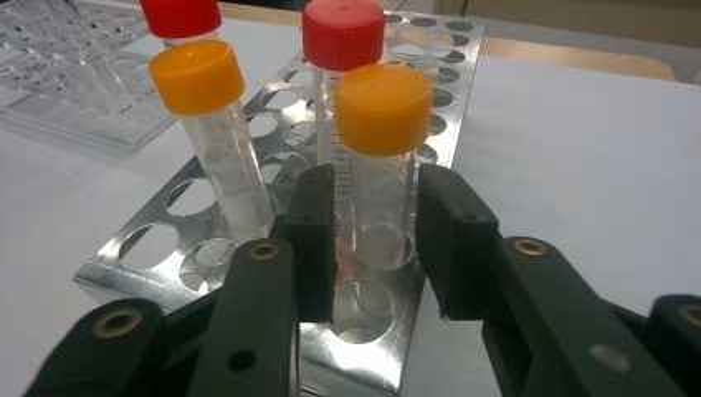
Prompt: Horizontally speaking, does the orange cap @ x=195, y=71 need to move left or right to be in the middle of the image?
Response: Right.

Prompt: Please say whether the orange cap @ x=195, y=71 is too wide for gripper fingers that open to 0.05 m. (yes/no)
Response: No.

Prompt: in the frame, does the orange-capped tube @ x=382, y=91 sit left or right of the orange cap @ x=195, y=71?
Response: Right.

